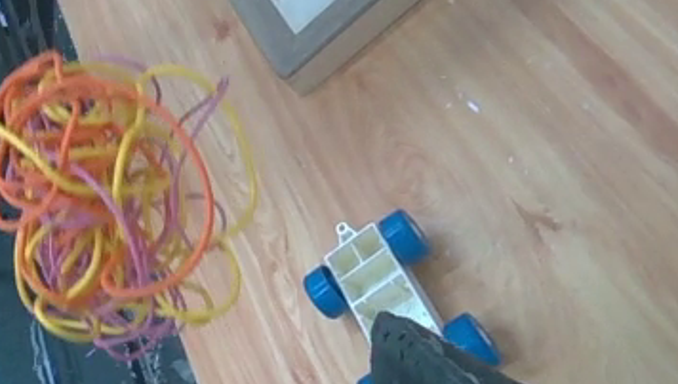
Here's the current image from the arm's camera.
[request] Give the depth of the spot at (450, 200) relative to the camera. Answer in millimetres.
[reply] 440 millimetres
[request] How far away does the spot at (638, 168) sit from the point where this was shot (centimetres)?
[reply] 40.3 centimetres
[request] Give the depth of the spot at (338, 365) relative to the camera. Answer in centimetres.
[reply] 43.2 centimetres
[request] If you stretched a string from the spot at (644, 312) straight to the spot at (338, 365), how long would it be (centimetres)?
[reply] 14.3 centimetres
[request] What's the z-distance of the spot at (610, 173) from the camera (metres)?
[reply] 0.407 metres
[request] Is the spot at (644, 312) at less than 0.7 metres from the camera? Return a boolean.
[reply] True
